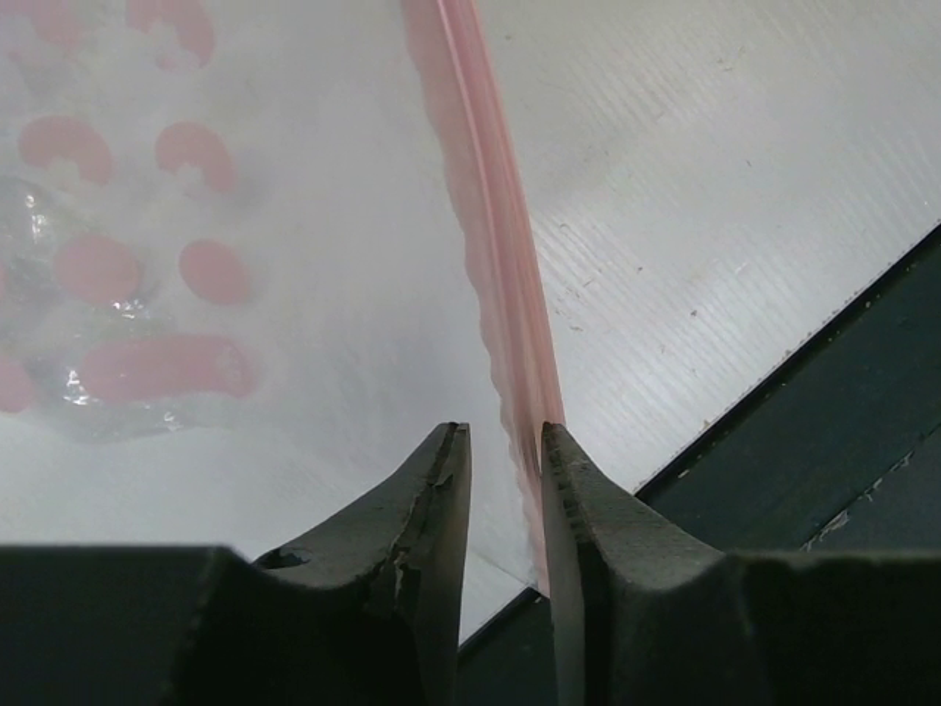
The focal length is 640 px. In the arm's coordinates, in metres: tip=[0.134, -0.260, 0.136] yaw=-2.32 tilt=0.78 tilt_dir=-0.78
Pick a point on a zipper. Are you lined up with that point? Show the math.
Zipper: pixel (497, 221)
Going straight down, the gripper lands at: (500, 381)
Offset right in the image ≈ -0.001 m
Offset up in the image ≈ 0.063 m
Image right, in the arm's axes = (cos(yaw), sin(yaw)) = (cos(-2.32), sin(-2.32)) = (-0.681, -0.732)
Image up, in the arm's axes = (-sin(yaw), cos(yaw)) = (0.732, -0.681)
Move = offset right × image right + offset up × image up = -0.001 × (-0.681, -0.732) + 0.063 × (0.732, -0.681) = (0.047, -0.042) m
Goal = tip + move = (0.134, -0.260) + (0.047, -0.042) = (0.181, -0.302) m
Length of the move = √(0.047² + (-0.042)²) = 0.063 m
Lined up (within 0.02 m)? 0.063 ≥ 0.02, so no
